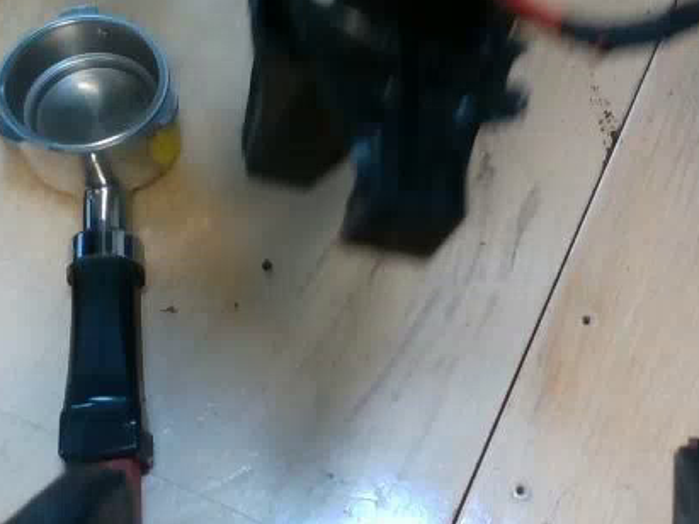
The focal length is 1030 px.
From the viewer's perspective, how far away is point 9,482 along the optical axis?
34.6cm

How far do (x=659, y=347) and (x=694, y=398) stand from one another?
22 mm

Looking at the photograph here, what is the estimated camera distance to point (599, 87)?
42.3cm

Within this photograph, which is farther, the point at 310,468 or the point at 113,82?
the point at 113,82

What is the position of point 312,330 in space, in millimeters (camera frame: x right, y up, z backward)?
(-14, -25, -373)

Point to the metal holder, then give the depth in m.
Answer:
(90, 92), 0.385 m

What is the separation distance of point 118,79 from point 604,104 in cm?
19.2

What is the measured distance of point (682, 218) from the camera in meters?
0.40

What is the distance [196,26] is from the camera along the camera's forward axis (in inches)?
16.66

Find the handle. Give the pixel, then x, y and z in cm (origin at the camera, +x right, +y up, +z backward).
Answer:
[104, 358], at (-7.9, -3.1, -33.7)

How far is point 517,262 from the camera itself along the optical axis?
1.278 ft

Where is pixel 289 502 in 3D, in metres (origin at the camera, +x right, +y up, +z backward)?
(-0.020, -0.082, -0.348)

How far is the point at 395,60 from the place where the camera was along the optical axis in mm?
215

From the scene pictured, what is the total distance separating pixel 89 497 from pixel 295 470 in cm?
25.4

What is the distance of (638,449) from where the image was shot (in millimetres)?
361

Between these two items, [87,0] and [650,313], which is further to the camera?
[87,0]

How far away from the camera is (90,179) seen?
0.36 metres

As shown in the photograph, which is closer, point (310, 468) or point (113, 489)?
point (113, 489)

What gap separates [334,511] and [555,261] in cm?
12.7
